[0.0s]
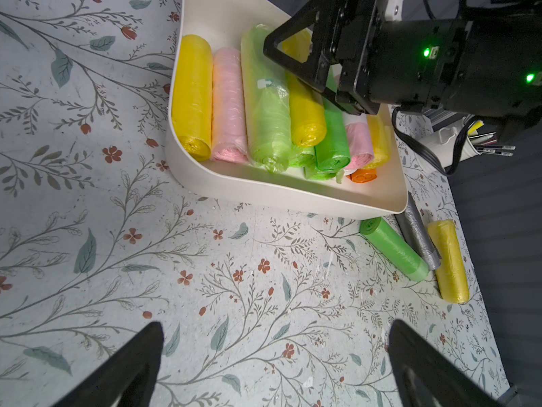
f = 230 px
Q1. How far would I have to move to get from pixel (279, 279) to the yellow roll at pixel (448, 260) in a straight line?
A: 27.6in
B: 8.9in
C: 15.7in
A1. C

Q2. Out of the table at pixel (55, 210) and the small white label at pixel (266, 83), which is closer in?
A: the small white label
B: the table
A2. B

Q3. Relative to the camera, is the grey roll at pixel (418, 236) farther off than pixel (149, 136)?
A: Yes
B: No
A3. A

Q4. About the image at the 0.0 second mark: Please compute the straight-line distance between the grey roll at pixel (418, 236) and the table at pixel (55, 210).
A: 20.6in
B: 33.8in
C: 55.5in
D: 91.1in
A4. A

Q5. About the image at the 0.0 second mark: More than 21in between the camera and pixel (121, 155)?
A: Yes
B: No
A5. B

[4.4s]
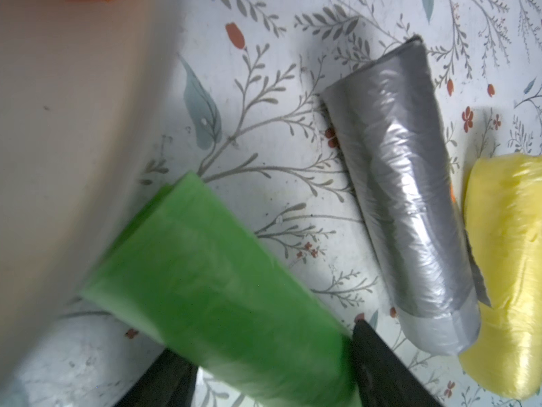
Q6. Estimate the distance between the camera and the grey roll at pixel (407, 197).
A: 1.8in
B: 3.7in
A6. B

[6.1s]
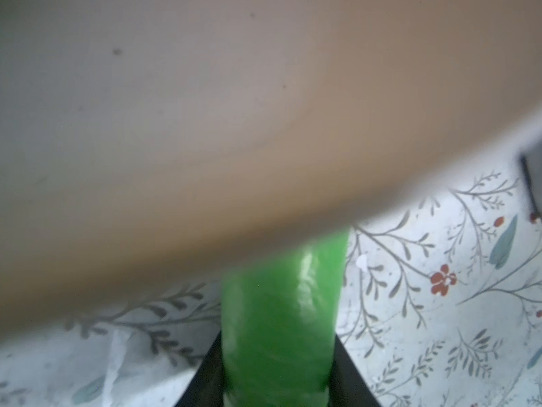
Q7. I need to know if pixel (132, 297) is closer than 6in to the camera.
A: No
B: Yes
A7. B

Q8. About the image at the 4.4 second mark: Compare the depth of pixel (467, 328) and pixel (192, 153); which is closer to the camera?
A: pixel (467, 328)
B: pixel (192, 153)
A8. B

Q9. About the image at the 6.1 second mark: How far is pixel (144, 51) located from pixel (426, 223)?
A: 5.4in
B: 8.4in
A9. A

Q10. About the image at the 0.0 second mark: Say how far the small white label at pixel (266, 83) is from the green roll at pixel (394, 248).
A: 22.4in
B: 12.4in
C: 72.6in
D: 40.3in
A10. B

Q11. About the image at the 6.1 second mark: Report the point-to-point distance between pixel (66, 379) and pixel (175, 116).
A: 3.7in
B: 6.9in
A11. A

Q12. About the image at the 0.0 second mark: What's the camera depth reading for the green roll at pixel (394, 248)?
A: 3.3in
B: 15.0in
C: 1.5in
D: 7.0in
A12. B

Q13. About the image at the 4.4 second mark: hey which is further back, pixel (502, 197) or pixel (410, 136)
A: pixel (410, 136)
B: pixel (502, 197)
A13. B

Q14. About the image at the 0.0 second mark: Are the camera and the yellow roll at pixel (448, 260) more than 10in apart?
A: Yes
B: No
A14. A

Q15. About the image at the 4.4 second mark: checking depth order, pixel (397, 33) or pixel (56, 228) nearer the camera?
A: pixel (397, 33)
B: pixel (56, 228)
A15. B

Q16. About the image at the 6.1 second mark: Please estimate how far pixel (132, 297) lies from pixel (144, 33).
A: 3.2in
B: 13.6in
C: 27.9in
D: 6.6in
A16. A

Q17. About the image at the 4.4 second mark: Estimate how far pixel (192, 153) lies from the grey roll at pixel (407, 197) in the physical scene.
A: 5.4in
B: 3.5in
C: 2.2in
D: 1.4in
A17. B

